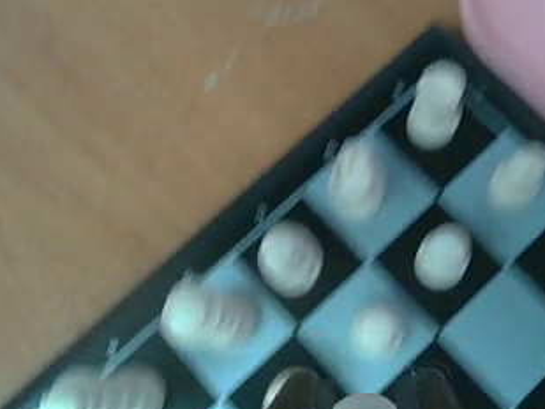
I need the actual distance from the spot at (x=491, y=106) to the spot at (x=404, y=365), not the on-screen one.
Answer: 91 mm
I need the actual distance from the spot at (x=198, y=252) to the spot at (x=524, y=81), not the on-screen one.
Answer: 129 mm
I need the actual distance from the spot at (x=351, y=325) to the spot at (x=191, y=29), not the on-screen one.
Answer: 130 mm
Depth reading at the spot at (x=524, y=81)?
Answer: 238 mm
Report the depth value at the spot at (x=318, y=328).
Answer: 221 mm
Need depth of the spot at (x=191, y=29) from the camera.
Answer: 271 mm
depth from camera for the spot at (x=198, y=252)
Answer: 233 mm
